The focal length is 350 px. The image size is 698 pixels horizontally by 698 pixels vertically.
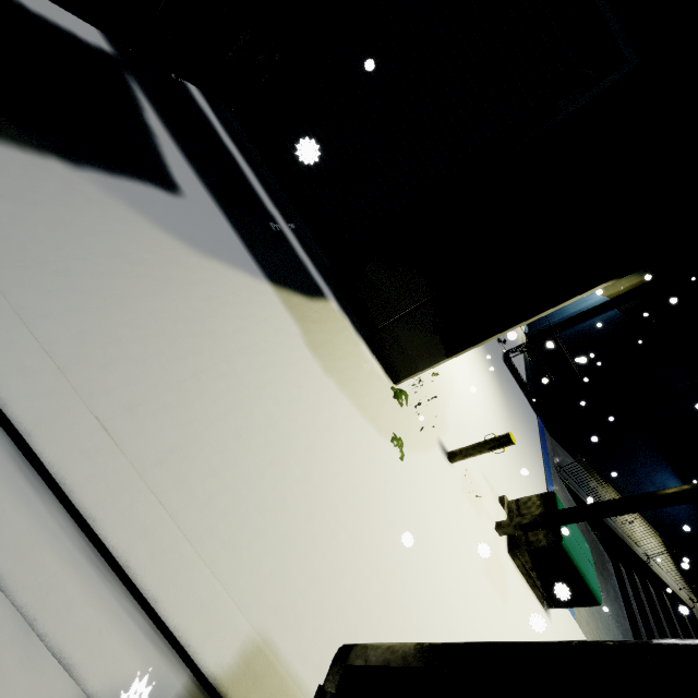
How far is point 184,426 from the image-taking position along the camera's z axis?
9.34 feet

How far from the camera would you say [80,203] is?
303 cm

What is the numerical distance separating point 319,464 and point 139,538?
185 cm

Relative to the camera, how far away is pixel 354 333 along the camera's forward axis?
5711mm

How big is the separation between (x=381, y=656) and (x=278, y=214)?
214 inches

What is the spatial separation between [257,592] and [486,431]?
758cm

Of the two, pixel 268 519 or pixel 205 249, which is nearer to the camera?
pixel 268 519

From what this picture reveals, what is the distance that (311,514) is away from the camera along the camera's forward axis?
11.2 feet

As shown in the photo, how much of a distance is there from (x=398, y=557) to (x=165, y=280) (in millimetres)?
3951

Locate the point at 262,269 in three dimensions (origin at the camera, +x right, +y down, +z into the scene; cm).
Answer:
(-113, -103, 456)

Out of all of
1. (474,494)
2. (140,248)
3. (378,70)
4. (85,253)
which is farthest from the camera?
(474,494)

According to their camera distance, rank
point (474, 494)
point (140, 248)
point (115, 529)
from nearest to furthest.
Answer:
point (115, 529)
point (140, 248)
point (474, 494)

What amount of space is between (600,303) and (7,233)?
26.0m

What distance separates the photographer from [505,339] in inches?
646

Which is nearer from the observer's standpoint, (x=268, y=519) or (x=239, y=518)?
(x=239, y=518)

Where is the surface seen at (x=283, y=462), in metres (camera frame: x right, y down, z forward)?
(-0.65, 1.12, 3.42)

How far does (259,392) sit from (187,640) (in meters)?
1.98

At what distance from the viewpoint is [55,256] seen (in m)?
2.67

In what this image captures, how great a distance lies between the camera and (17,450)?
2174 millimetres

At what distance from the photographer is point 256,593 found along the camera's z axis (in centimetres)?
268

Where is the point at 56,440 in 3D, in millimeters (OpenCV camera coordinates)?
(-1813, 564, 2160)

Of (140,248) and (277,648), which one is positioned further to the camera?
(140,248)

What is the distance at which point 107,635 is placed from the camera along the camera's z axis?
2104 mm
